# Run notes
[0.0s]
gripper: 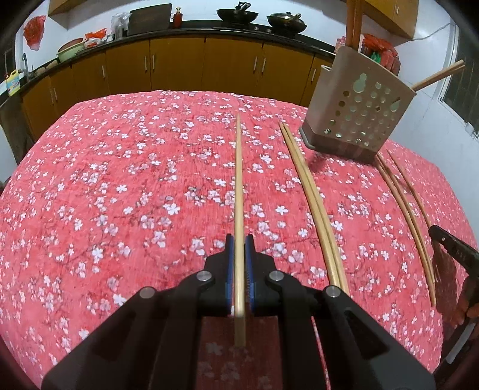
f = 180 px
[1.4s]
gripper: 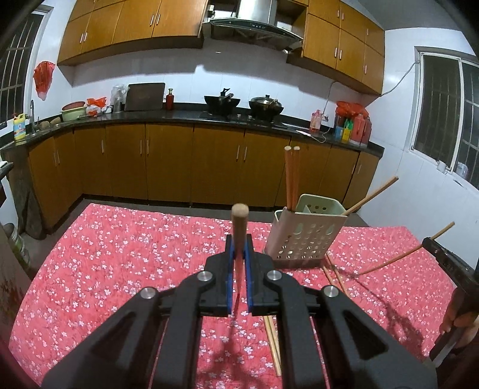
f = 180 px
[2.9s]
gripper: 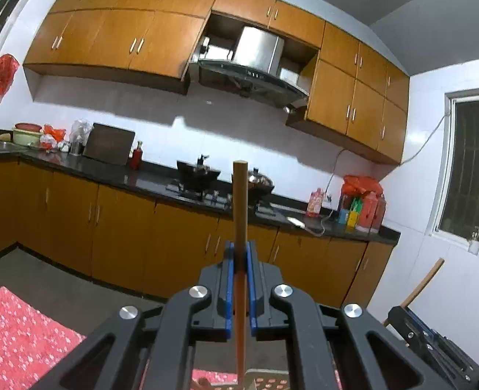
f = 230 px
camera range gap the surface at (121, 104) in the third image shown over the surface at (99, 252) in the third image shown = 0.406 metres
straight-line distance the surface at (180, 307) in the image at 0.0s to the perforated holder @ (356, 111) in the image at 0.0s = 0.253 metres
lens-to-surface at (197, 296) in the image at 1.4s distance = 0.065 metres
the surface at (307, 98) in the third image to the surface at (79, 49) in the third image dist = 1.852 metres
